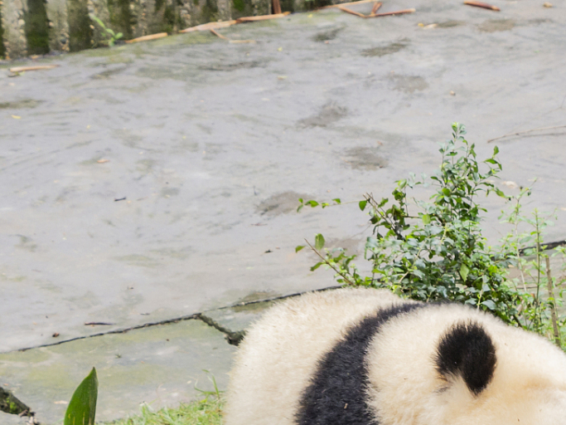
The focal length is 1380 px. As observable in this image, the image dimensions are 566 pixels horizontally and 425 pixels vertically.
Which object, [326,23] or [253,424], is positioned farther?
[326,23]

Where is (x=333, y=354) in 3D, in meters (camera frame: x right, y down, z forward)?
(0.13, 0.35, 3.47)

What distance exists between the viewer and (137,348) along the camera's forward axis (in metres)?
5.22

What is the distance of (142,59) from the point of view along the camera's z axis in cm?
834

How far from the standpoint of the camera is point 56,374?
502 cm

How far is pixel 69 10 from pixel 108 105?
109cm

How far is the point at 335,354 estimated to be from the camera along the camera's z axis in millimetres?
3455

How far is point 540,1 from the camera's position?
903 cm

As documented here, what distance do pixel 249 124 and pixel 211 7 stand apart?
175 centimetres

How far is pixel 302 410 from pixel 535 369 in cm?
64

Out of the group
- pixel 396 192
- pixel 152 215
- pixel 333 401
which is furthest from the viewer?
pixel 152 215

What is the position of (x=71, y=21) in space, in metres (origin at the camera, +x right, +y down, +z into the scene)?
(-1.22, -1.12, 8.52)

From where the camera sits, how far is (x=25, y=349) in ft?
17.1

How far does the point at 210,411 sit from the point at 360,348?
4.73 feet

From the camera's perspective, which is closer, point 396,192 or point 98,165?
point 396,192

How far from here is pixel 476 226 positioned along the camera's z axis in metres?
4.41

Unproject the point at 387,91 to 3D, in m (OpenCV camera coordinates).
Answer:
(0.58, -0.66, 7.67)

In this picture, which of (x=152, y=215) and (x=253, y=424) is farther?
(x=152, y=215)

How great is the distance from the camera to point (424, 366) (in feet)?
10.5

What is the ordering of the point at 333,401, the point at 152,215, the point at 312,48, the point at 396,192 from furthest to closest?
the point at 312,48 → the point at 152,215 → the point at 396,192 → the point at 333,401

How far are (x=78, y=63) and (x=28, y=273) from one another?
8.95 feet

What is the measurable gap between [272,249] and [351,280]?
1.25 m

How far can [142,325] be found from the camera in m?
5.39
